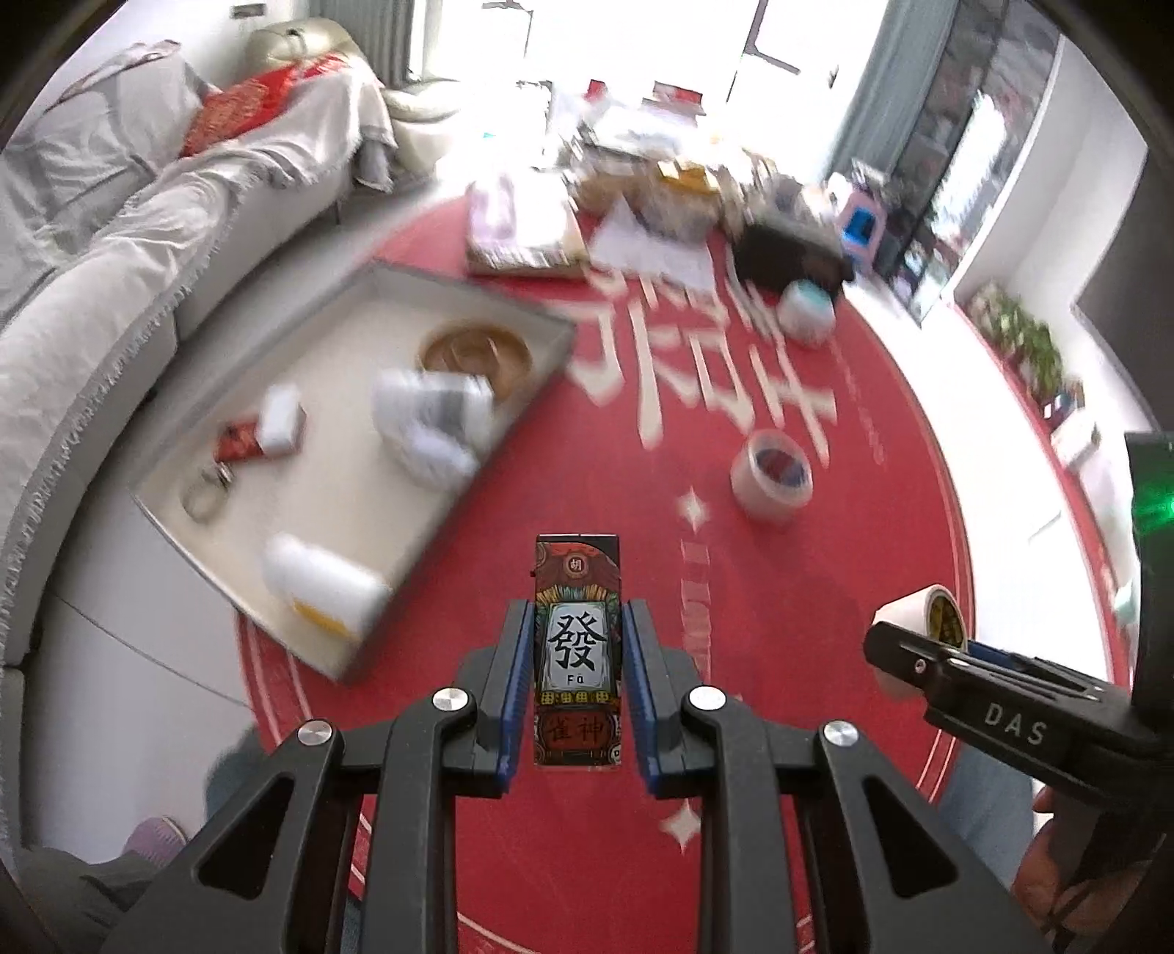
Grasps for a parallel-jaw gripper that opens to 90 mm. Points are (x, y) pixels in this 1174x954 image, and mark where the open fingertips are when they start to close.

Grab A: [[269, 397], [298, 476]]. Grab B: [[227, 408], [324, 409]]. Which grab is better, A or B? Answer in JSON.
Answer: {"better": "A", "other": "blocked"}

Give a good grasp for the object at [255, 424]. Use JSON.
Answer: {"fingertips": [[254, 412], [263, 478]]}

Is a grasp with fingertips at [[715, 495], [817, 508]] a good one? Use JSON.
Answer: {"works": true}

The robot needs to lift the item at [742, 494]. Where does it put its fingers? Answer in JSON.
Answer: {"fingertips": [[727, 451], [804, 521]]}

